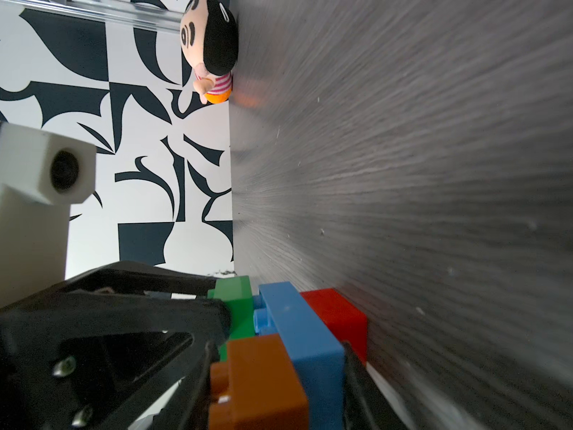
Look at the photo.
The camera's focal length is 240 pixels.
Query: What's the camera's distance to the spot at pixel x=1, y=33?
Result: 53.3 cm
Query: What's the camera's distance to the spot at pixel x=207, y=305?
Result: 10.9 cm
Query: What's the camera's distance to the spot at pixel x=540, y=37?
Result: 4.7 cm
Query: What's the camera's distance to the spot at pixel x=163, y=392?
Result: 12.2 cm
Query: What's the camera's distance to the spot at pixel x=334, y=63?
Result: 11.7 cm
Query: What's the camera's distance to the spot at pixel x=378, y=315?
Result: 9.7 cm
